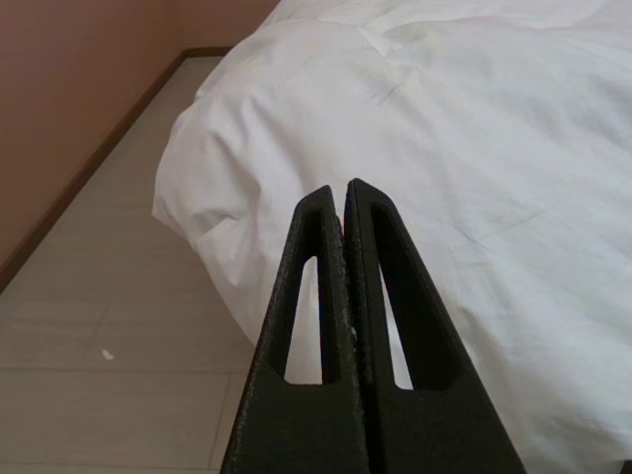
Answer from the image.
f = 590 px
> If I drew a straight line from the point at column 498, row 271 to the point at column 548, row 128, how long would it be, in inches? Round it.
~5 inches.
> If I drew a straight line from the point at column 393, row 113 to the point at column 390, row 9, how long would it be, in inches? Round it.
~9 inches.
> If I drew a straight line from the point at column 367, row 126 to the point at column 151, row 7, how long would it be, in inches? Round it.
~75 inches.
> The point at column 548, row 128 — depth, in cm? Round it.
~44 centimetres.
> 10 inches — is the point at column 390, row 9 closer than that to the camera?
No.
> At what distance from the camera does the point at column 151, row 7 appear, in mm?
~2109 millimetres.
